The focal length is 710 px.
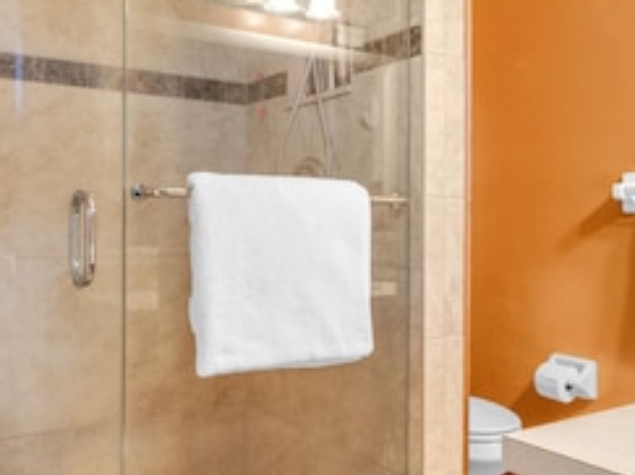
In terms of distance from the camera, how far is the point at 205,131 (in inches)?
62.7

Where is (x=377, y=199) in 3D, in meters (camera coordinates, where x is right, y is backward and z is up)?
(0.14, -1.56, 0.09)

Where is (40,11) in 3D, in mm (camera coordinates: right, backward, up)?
(-679, -1770, 559)

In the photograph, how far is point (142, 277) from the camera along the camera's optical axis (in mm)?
1654

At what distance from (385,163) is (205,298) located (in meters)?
0.52

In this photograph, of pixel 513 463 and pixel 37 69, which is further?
pixel 37 69

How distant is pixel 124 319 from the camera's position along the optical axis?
173cm

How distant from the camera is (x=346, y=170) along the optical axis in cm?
157

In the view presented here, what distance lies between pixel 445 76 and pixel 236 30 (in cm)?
50

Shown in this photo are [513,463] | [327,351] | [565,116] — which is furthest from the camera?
[565,116]

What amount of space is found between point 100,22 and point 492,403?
1.66 meters

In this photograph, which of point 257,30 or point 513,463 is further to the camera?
point 257,30

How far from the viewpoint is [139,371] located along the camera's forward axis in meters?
1.72

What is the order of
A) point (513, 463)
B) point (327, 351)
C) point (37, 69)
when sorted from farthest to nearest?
point (37, 69), point (327, 351), point (513, 463)

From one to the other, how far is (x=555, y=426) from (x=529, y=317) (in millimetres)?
1621

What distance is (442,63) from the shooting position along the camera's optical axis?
1.55 m

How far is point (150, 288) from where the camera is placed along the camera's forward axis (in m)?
1.65

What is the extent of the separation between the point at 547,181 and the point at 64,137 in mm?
1445

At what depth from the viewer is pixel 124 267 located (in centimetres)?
167

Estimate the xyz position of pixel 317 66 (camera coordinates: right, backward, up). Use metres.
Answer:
(0.00, -1.63, 0.40)

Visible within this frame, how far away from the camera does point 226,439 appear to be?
6.12ft

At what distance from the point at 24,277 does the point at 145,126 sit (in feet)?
1.74
